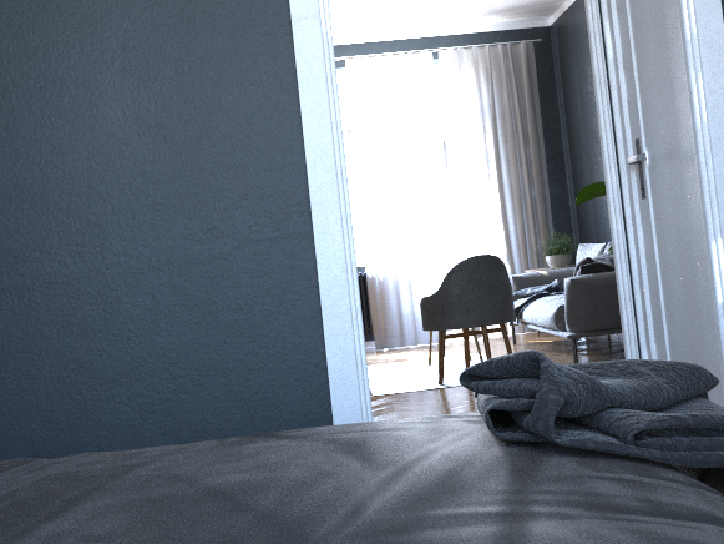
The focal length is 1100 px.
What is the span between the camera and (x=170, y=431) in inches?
115

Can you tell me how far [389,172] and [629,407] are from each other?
9094 mm

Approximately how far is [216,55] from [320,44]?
28 centimetres

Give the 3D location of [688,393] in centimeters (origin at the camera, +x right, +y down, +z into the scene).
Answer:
(47, 18, 159)

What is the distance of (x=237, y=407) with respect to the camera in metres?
2.93

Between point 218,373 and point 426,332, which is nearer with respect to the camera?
point 218,373

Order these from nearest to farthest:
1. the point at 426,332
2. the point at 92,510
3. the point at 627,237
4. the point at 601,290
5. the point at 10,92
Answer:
the point at 92,510 → the point at 10,92 → the point at 627,237 → the point at 601,290 → the point at 426,332

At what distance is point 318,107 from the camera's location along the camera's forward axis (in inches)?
114

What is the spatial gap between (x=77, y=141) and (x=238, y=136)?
1.36 feet

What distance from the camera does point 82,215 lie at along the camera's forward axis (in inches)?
115

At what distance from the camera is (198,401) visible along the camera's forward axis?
115 inches

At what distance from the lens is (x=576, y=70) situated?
989 centimetres

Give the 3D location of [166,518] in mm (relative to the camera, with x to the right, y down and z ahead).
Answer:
(-198, 249, 1150)

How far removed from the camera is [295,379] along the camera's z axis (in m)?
2.94

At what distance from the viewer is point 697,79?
297 centimetres

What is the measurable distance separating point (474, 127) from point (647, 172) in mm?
6803

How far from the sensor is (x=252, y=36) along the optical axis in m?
2.93

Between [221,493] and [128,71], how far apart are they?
192 cm

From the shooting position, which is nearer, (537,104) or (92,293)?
(92,293)

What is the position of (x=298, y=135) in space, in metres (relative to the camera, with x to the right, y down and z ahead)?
(-0.17, -0.36, 2.94)

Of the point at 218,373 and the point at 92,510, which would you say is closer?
the point at 92,510

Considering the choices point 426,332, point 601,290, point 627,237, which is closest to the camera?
point 627,237

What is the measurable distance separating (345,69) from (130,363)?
809cm
